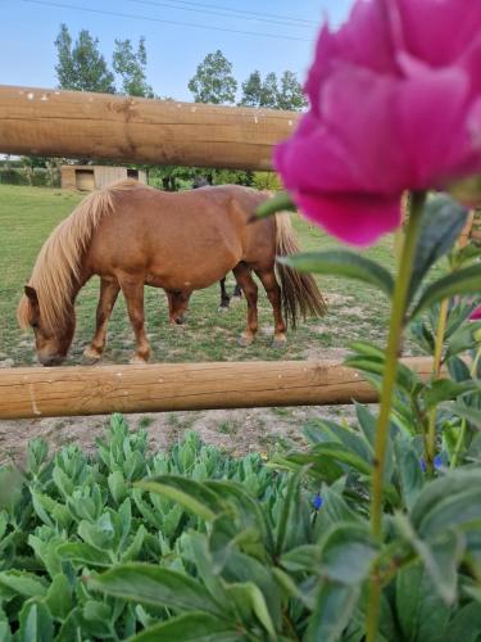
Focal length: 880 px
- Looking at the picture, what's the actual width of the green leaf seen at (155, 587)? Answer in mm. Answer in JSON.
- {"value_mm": 30}
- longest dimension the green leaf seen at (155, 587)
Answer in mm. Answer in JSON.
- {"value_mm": 108}
